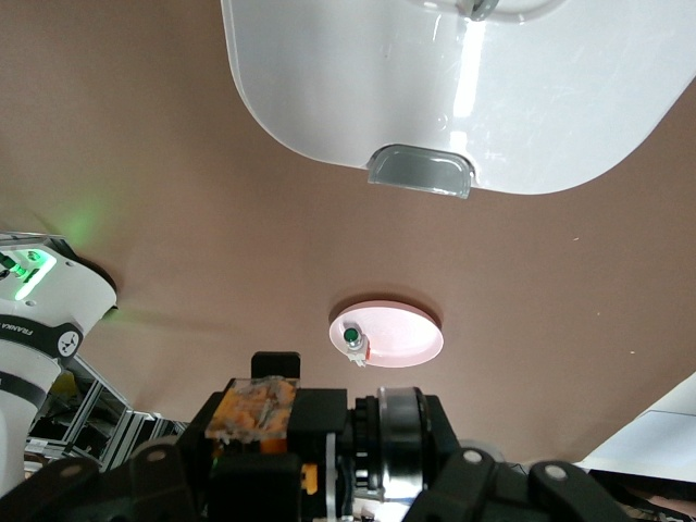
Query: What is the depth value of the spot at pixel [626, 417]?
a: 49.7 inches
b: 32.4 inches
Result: b: 32.4 inches
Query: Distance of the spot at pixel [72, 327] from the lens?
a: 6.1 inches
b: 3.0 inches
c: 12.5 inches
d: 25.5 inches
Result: d: 25.5 inches
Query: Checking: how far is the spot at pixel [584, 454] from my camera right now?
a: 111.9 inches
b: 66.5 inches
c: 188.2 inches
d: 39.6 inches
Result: d: 39.6 inches
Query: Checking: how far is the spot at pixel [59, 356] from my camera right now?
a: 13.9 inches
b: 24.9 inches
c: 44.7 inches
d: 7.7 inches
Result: b: 24.9 inches
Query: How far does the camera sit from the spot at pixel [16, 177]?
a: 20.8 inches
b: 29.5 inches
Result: a: 20.8 inches
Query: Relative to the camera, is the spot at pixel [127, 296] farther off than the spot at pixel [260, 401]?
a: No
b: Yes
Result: b: Yes
